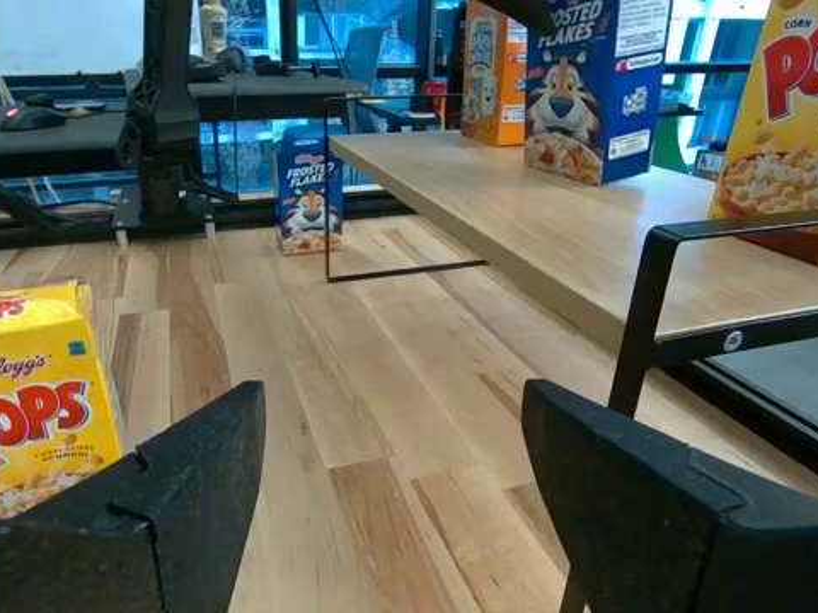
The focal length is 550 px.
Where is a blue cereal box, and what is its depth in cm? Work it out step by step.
Location: (597, 58)
Edges: (527, 81), (658, 95)
Size in the image = √((658 − 527)² + (95 − 81)²) = 132 px
Physical size ≈ 8.4 cm
Depth = focal length × physical size ÷ size in the image = 550 × 8.4 ÷ 132 = 35.0 cm
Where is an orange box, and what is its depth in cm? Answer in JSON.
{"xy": [495, 82], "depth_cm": 44.7}
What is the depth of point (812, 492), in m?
0.314
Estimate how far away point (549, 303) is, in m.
0.213
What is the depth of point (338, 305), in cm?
52.8
